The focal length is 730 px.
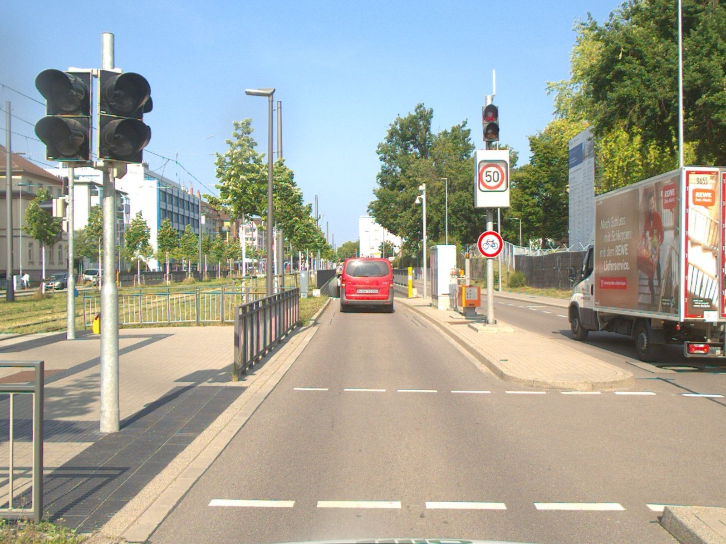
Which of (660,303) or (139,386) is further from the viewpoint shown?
(660,303)

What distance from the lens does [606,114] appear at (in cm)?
3468

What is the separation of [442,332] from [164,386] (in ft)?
31.2

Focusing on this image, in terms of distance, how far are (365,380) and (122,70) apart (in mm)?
5164

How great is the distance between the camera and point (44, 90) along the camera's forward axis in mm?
6213

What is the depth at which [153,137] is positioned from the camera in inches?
251

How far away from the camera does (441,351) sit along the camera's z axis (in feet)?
44.7

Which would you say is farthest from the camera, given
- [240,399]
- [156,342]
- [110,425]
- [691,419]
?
[156,342]

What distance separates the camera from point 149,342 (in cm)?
1458

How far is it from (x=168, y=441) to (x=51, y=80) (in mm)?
3120

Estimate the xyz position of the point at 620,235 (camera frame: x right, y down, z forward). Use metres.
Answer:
(4.79, -0.66, 13.57)

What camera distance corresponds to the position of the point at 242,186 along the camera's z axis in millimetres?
21252

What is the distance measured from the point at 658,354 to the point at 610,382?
315 cm

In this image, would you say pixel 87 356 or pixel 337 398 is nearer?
pixel 337 398

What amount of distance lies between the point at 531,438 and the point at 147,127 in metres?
4.35

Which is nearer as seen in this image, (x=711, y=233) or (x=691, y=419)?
(x=691, y=419)

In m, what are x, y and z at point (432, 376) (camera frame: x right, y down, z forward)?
(1.00, 1.42, 10.50)

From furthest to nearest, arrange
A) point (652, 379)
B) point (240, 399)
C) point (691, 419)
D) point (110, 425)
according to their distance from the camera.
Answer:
point (652, 379)
point (240, 399)
point (691, 419)
point (110, 425)

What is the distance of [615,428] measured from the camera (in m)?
7.10

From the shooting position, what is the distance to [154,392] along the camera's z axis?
8.74 metres

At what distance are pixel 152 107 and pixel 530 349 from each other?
795 cm

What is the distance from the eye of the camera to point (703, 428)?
7.11m

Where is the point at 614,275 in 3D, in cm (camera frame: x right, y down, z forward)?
(475, 6, 1377)
